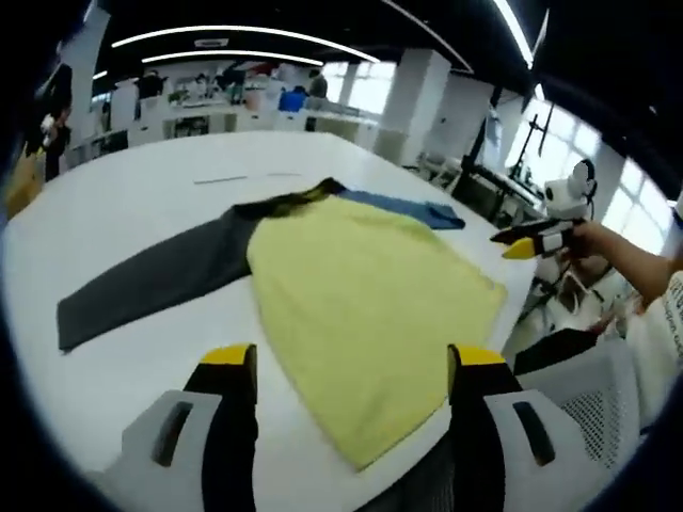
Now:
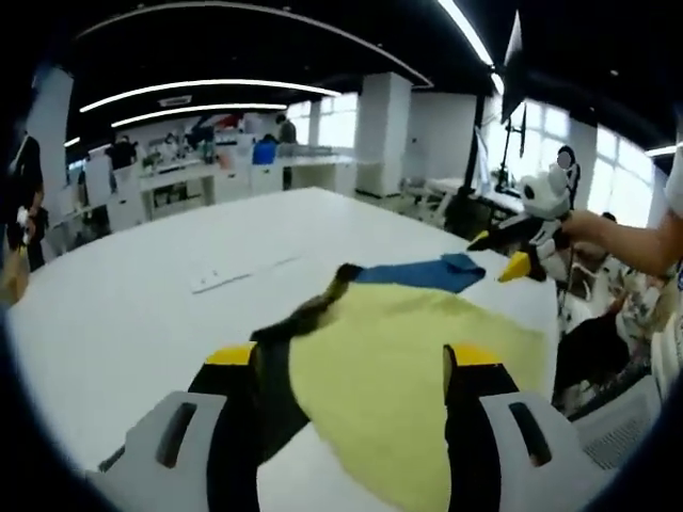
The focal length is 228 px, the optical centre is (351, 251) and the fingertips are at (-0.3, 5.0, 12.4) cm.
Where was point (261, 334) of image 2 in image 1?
[240, 209]
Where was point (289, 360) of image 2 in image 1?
[255, 231]
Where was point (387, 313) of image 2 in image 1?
[359, 222]
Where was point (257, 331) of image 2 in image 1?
[236, 205]
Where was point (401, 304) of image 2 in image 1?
[373, 219]
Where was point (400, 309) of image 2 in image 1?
[371, 223]
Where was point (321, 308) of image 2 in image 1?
[298, 203]
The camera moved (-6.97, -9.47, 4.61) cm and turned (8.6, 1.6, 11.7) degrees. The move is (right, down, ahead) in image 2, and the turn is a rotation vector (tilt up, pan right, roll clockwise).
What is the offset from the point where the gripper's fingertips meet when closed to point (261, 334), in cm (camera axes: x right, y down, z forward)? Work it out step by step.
Match in image 1: (240, 209)
Lens distortion: too large to triangulate
Estimated depth ≈ 28.2 cm
Right of the camera ≈ -12.3 cm
Down from the camera ≈ 11.5 cm
From the fingertips = (right, down, depth) − fingertips = (-12.3, 11.5, 28.2) − (-0.3, 5.0, 12.4) = (-12.0, 6.5, 15.8) cm
Between the fingers? no
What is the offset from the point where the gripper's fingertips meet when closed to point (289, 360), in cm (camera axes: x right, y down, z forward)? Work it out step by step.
Match in image 1: (255, 231)
Lens distortion: too large to triangulate
Estimated depth ≈ 26.4 cm
Right of the camera ≈ -8.0 cm
Down from the camera ≈ 14.1 cm
From the fingertips = (right, down, depth) − fingertips = (-8.0, 14.1, 26.4) − (-0.3, 5.0, 12.4) = (-7.7, 9.1, 14.0) cm
Between the fingers? no
